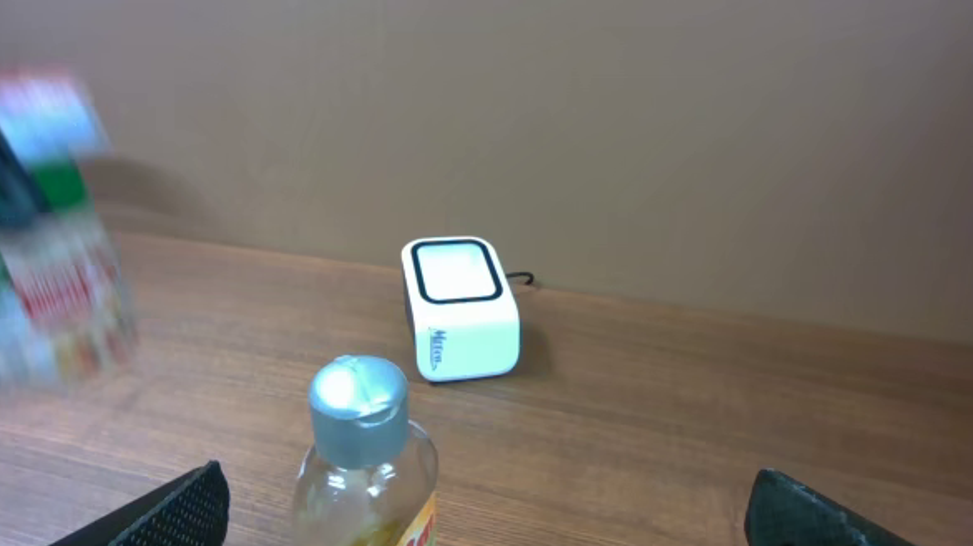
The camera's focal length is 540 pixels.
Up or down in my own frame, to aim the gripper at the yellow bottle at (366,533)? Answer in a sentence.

In the gripper frame, pointing straight at the yellow bottle at (366,533) requires the gripper to move down.

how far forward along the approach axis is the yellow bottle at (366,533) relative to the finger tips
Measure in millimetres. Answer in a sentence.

Along the gripper's pointing direction, the yellow bottle at (366,533) lies ahead of the fingertips by 56 mm.

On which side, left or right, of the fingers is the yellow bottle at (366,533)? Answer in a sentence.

In the photo, the yellow bottle at (366,533) is found to the left of the gripper.

